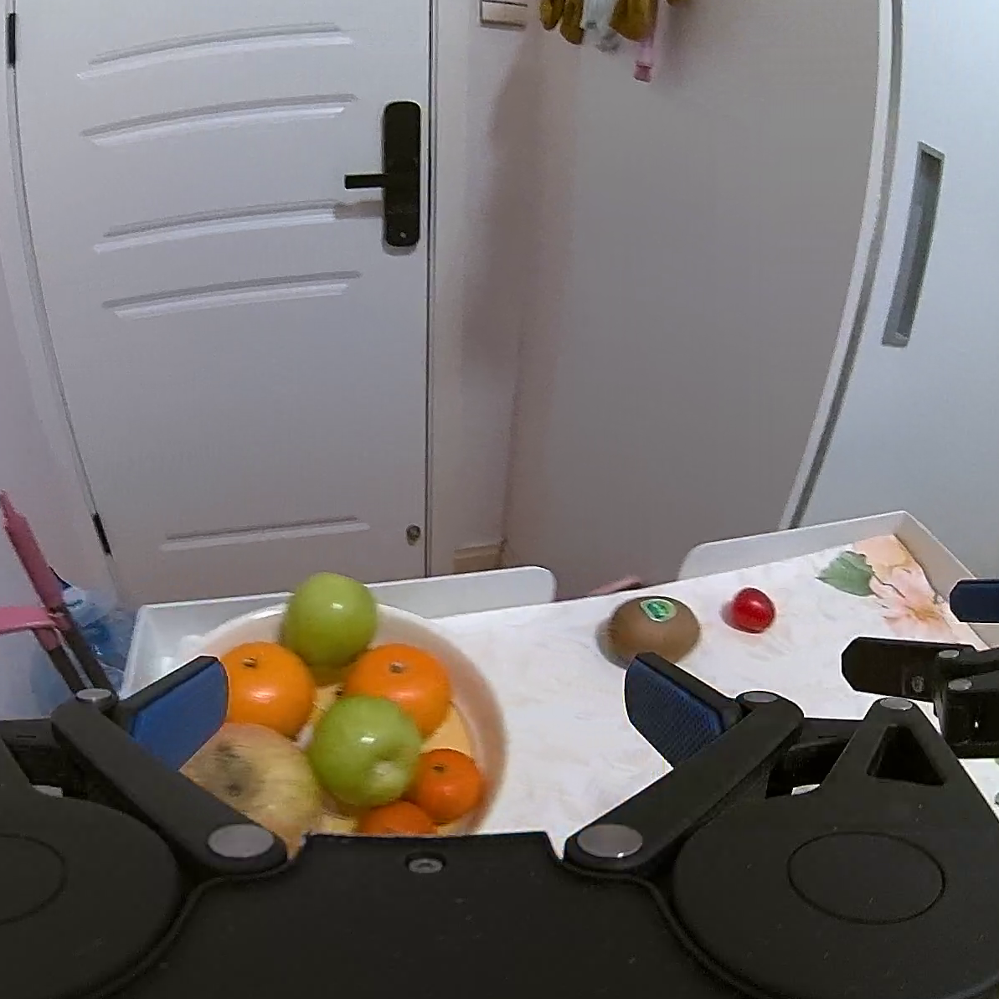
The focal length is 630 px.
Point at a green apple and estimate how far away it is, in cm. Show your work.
Location: (367, 742)
Endpoints: (311, 737), (416, 763)
Apparent size = √((416 - 311)² + (763 - 737)²) = 108 px
Real size ≈ 4.8 cm
Depth = focal length × real size / apparent size = 630 × 4.8 / 108 = 28.0 cm
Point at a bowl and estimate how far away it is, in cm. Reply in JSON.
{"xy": [474, 727], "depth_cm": 32.4}
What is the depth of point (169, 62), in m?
0.772
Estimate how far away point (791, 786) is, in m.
0.085
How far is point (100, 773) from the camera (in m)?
0.072
